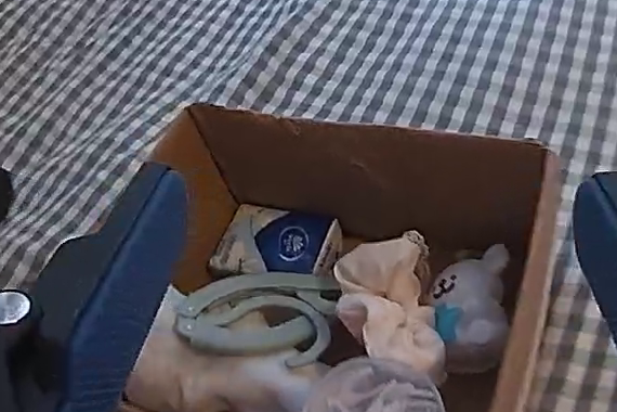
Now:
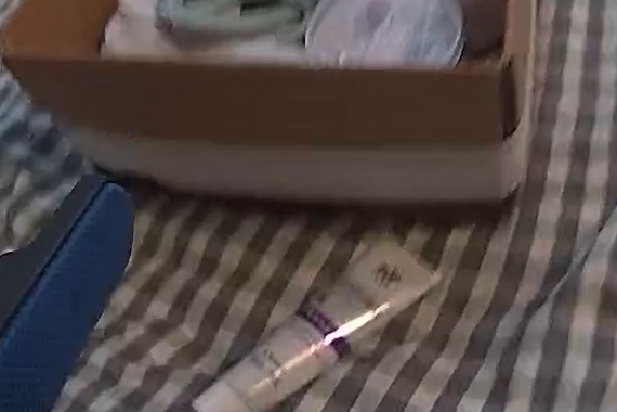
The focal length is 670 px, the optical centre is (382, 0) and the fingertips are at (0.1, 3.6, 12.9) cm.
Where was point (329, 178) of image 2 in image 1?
out of view
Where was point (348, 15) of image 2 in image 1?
[347, 379]
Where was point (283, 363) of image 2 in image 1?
out of view
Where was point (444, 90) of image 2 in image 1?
out of view
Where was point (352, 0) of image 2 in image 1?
[353, 368]
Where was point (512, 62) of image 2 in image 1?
out of view
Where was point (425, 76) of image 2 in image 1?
out of view
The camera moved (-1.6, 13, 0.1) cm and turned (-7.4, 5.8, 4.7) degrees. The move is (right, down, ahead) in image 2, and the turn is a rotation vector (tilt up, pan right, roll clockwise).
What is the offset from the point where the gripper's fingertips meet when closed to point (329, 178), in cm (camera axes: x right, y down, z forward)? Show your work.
Same point in image 1: out of view, so can't triangulate
Depth ≈ 26.1 cm
Right of the camera ≈ -2.1 cm
Down from the camera ≈ 7.1 cm
Offset = (right, down, depth) - fingertips = (-2.1, 7.1, 26.1) - (0.1, 3.6, 12.9) = (-2.2, 3.5, 13.2) cm
Between the fingers? no
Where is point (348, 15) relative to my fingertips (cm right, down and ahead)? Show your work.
Same point in image 1: (347, 379)
Lens distortion: too large to triangulate
Depth ≈ 25.9 cm
Right of the camera = (x - centre x) · depth / focal length = (348 - 382) · 25.9 / 670 = -1.3 cm
Down from the camera = (y - centre y) · depth / focal length = (15 - 0) · 25.9 / 670 = 0.6 cm
Offset = (right, down, depth) - fingertips = (-1.3, 0.6, 25.9) - (0.1, 3.6, 12.9) = (-1.4, -3.0, 13.0) cm
Between the fingers? no
